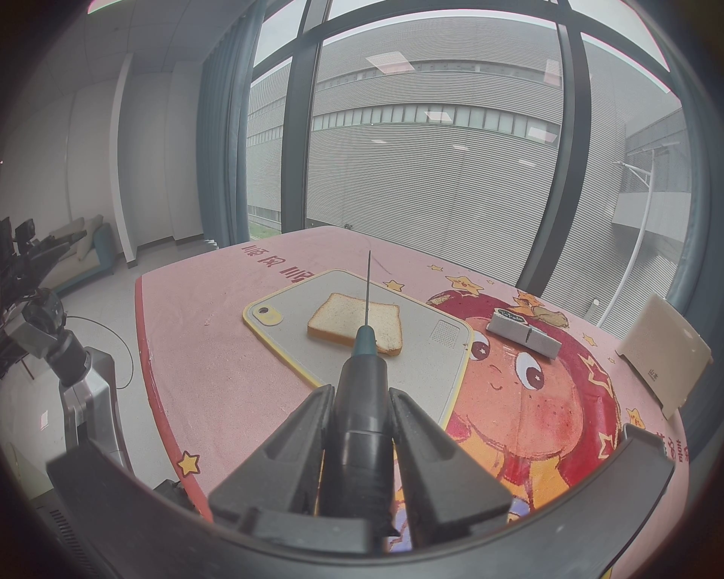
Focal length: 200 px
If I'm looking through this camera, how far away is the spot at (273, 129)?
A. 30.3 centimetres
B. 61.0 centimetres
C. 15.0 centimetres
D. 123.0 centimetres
D.
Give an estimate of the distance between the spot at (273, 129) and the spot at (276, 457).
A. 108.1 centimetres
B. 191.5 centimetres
B.
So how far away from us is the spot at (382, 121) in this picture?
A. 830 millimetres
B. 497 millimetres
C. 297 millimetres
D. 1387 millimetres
A.
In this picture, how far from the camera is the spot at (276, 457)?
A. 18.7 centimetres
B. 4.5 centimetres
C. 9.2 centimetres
B.
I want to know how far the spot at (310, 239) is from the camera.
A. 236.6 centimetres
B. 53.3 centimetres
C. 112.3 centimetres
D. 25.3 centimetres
B.
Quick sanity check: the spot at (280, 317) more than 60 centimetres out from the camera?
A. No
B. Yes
A.
